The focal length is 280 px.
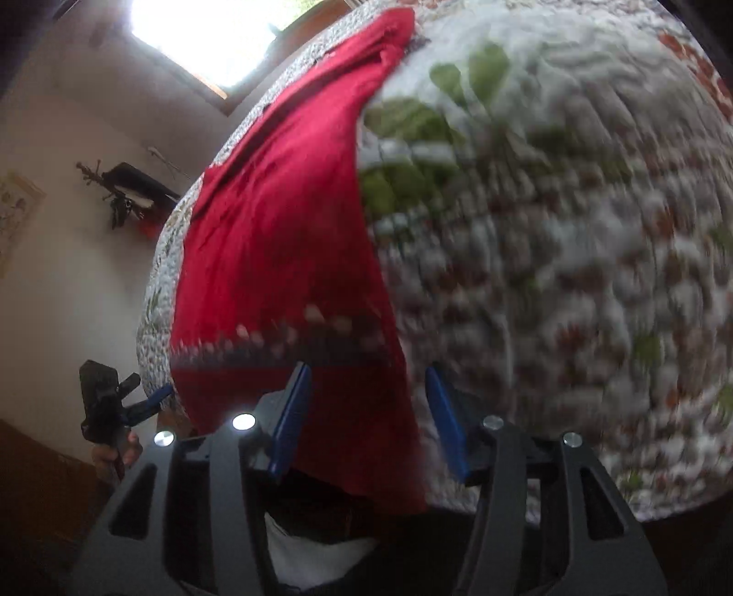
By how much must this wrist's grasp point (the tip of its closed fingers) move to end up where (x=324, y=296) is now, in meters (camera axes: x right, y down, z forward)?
(-0.024, -0.039, 0.017)

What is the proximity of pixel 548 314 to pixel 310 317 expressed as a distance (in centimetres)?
11.9

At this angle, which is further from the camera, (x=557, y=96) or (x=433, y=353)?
(x=433, y=353)

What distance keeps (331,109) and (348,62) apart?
0.10 metres

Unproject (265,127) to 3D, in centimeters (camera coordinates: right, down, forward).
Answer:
(-12.3, -20.7, 27.3)

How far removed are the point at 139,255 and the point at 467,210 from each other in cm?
279.1

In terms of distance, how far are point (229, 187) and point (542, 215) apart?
0.37m

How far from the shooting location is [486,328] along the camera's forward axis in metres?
0.11

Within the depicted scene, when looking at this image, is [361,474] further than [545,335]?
Yes

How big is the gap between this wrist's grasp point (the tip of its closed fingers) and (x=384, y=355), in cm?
1.4

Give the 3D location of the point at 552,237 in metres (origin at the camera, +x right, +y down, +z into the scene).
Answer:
(0.070, -0.024, 0.088)

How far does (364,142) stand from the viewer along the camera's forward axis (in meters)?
0.13

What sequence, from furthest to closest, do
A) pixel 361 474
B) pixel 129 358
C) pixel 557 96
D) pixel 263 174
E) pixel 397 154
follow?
pixel 129 358, pixel 263 174, pixel 361 474, pixel 397 154, pixel 557 96

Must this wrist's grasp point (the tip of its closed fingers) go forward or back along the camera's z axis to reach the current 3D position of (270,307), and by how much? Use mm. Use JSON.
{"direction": "forward", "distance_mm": 44}

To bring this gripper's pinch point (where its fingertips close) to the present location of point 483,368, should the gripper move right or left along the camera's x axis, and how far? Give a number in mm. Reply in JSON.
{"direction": "right", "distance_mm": 52}

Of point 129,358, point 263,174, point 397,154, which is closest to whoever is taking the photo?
point 397,154

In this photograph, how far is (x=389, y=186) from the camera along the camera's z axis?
12.1 centimetres

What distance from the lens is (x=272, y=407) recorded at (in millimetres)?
89

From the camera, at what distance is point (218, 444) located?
0.213ft

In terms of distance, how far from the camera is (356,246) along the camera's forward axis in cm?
12.9

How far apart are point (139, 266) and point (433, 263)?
108.15 inches

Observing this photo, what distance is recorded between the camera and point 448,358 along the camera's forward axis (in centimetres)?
13.0

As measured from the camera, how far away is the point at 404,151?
11.5 cm

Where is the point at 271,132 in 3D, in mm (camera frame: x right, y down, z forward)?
(-110, -192, 264)

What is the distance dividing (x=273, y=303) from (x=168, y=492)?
0.14 meters

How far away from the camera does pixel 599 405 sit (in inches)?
3.15

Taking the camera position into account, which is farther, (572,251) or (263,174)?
(263,174)
